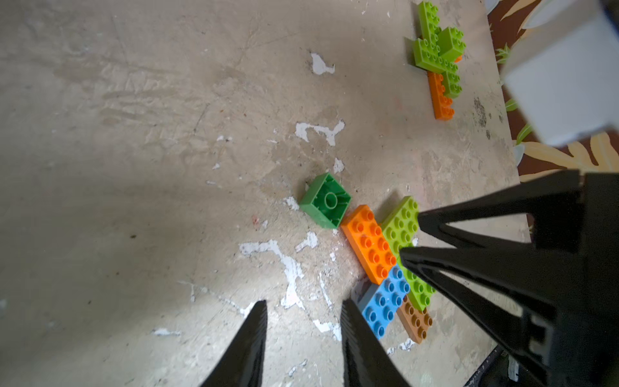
Query: In 3D, how far are the fingertips from the dark green square plastic brick seen at (326, 200), in centimetres? A rough figure will do. Just the number.
Result: 10
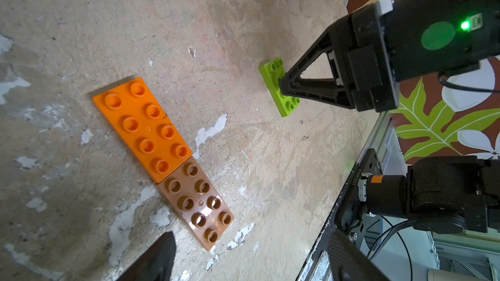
Query: In 3D, how far are the fingertips from the tan-brown studded plastic brick seen at (199, 206), in centimetres? A rough figure will do. Just the number.
Result: 7
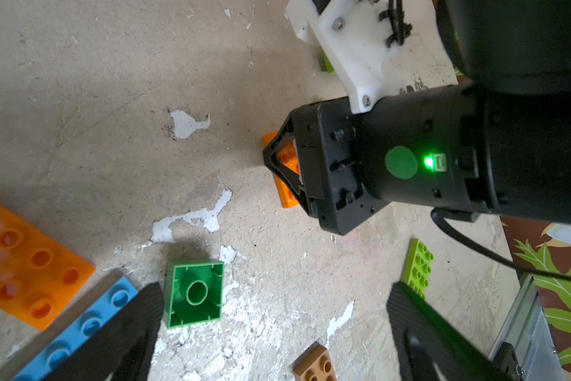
Query: In 3D, how far are the fingertips from the dark green square brick, in centimetres? A rough figure will do. Just the number.
Result: 9
